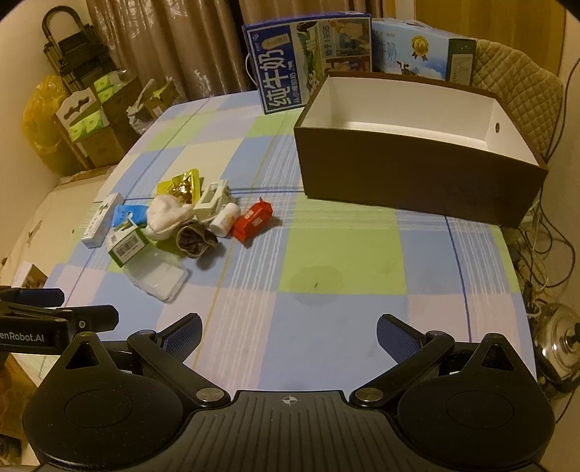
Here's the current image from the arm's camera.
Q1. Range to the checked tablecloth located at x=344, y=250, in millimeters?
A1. 333

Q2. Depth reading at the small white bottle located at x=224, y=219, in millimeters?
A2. 367

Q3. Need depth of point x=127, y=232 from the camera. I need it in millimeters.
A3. 327

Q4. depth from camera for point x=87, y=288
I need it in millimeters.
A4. 361

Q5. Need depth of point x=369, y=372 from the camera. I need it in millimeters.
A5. 241

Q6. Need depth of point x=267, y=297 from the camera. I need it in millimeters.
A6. 312

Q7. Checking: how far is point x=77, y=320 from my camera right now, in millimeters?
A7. 132

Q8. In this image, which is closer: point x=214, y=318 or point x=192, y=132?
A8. point x=214, y=318

